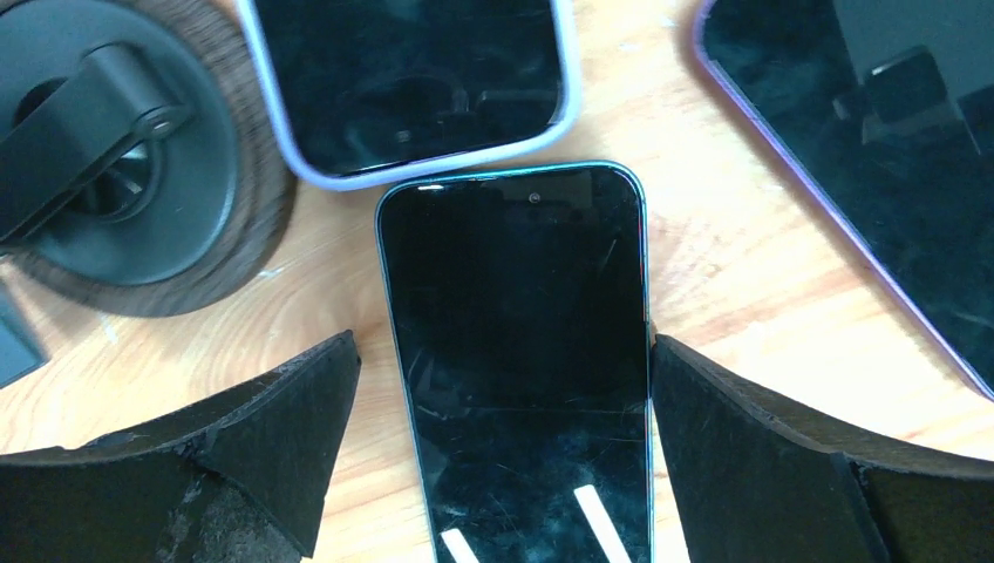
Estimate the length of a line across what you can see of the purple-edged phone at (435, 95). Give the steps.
Actual size ~ 7.6 cm
Opposite edges: (265, 95), (578, 95)
Apparent size = 578 - 265 = 313 px
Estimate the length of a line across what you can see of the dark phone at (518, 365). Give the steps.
Actual size ~ 6.9 cm
Opposite edges: (402, 370), (647, 361)
Apparent size = sqrt((647 - 402)**2 + (370 - 361)**2) = 245 px
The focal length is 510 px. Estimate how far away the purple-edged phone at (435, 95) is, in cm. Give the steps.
Depth = focal length * actual size / apparent size = 510 * 7.6 / 313 = 12.4 cm
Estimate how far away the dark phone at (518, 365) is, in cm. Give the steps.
Depth = focal length * actual size / apparent size = 510 * 6.9 / 245 = 14.4 cm
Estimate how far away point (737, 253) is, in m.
0.144
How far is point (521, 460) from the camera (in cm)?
15.0
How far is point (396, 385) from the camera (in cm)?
15.6
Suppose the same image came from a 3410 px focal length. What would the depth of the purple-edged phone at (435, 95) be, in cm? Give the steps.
Depth = focal length * actual size / apparent size = 3410 * 7.6 / 313 = 82.8 cm
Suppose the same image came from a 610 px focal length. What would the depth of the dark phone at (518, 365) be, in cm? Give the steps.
Depth = focal length * actual size / apparent size = 610 * 6.9 / 245 = 17.2 cm
